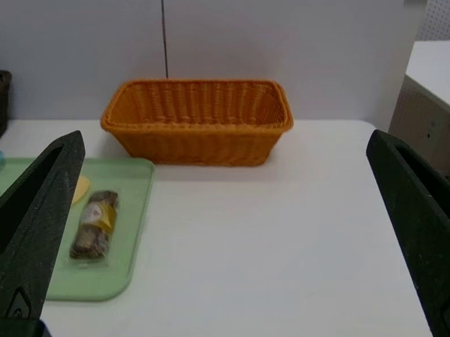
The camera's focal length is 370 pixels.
Along its longest axis, the orange basket @ (218, 135) measures two hundred eighty-four millimetres.
The physical width of the snack @ (91, 242) comes out to forty-two millimetres.
The distance from the camera to the snack @ (91, 242) is four hundred thirty millimetres.
Along the camera's viewing axis, the orange basket @ (218, 135) is five hundred forty millimetres out.
